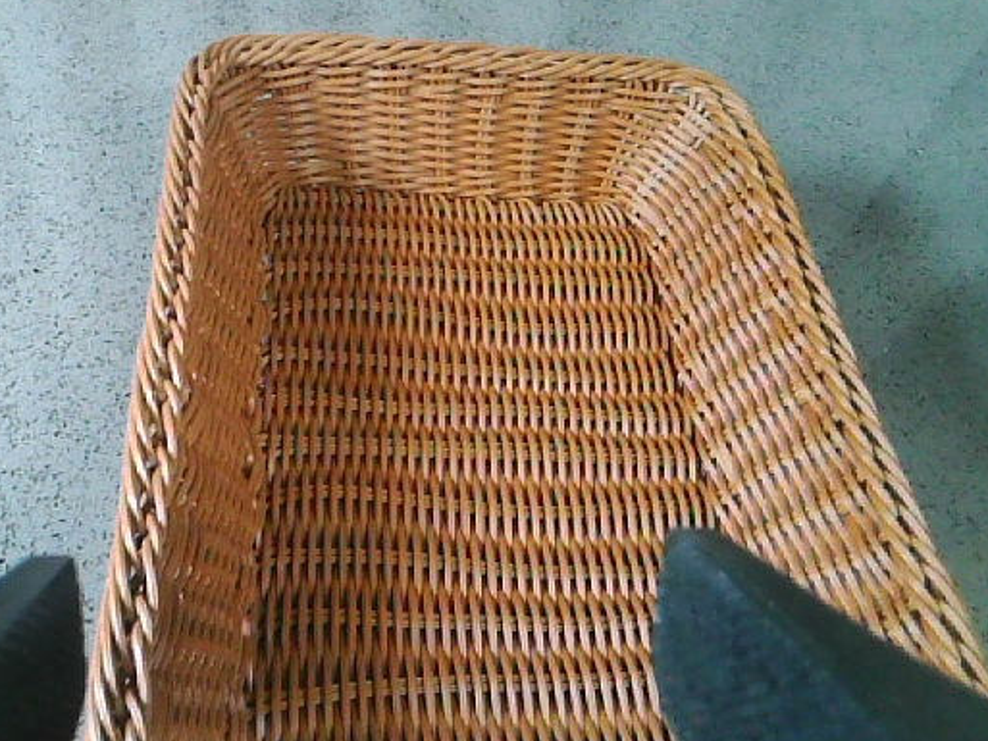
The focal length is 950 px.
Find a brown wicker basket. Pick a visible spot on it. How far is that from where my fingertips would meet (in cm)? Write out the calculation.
Where the fingertips would meet: pixel (389, 635), depth ≈ 11.6 cm
Brown wicker basket: pixel (494, 326), depth ≈ 38.9 cm
Ahead = object depth − fingertip depth = 38.9 − 11.6 = 27.3 cm
Right of the fingertips ≈ 4.2 cm
Down from the fingertips ≈ -4.9 cm
Total distance = √(ahead² + right² + down²) = √(27.3² + 4.2² + (-4.9)²) = 28.1 cm
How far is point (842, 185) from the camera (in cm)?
49.0
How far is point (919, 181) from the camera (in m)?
0.499
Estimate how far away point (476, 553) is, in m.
0.327
